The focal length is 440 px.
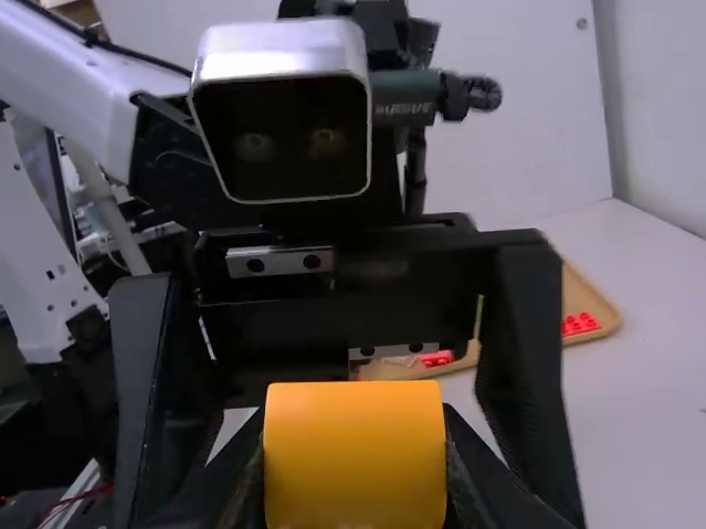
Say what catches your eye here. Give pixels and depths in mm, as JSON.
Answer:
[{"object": "orange-yellow brick", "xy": [354, 453], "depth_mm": 73}]

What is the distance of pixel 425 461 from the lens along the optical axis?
0.07m

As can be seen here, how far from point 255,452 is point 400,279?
0.08 m

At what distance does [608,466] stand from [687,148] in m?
0.50

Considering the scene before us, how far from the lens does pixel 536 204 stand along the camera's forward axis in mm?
806

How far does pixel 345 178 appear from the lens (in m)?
0.11

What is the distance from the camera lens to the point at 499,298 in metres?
0.13

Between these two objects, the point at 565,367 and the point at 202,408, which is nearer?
the point at 202,408

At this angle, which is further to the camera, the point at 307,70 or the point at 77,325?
the point at 77,325

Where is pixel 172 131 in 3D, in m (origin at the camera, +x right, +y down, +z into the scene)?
(-0.088, -0.065, 0.212)

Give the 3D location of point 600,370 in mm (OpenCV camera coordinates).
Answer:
(245, 105, 423)

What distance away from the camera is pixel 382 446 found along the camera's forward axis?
0.241 feet

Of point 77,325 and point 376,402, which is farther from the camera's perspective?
point 77,325

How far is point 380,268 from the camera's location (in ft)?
0.46

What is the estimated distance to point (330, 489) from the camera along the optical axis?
7.3 centimetres

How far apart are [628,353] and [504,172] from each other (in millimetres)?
436

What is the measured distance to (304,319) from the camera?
0.501ft

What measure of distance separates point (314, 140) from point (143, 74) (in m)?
0.19
